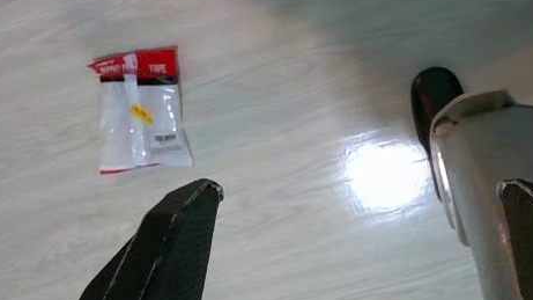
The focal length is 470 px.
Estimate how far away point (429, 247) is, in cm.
67.0
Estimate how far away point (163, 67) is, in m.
0.62
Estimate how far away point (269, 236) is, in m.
0.68
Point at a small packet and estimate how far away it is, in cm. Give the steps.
Pixel: (139, 80)
Edge pixels: (133, 51), (145, 165)
Apparent span = sqrt((145 - 133)^2 + (165 - 51)^2) = 115 px
Physical span: about 15.6 cm
Distance from the camera = focal length * physical span / apparent span = 470 * 15.6 / 115 = 63.8 cm
